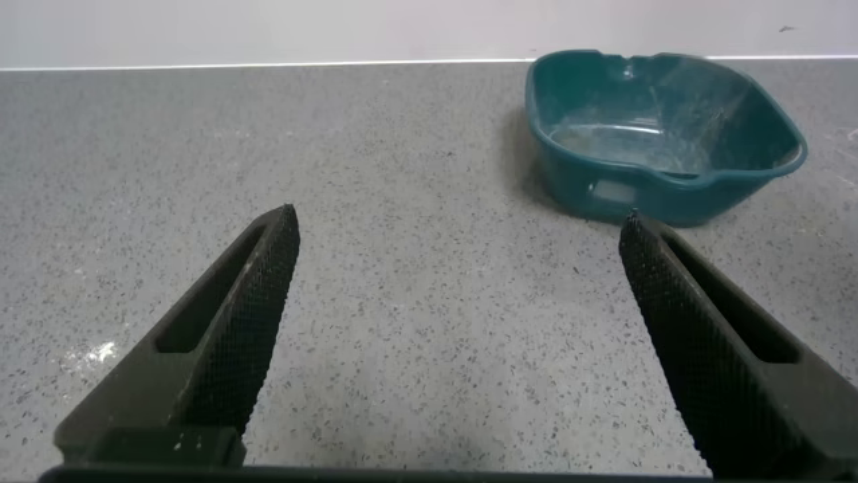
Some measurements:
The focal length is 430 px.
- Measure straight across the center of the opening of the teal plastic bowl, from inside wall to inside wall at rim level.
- roughly 200 mm
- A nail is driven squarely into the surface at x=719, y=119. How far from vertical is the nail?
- roughly 76°
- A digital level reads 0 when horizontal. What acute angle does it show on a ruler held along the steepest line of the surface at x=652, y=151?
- roughly 5°
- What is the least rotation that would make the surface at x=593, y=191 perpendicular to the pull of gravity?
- roughly 73°
